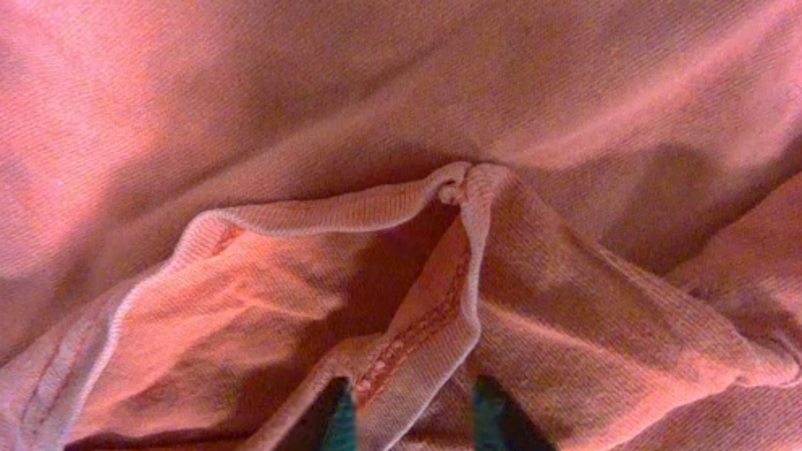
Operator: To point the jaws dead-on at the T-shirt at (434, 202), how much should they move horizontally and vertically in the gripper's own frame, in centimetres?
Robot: It's 0.4 centimetres right and 3.0 centimetres up.
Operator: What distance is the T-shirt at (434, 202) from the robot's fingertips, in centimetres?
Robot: I estimate 3.8 centimetres.
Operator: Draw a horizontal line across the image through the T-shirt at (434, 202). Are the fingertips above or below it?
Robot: In the image, the fingertips are below the T-shirt at (434, 202).
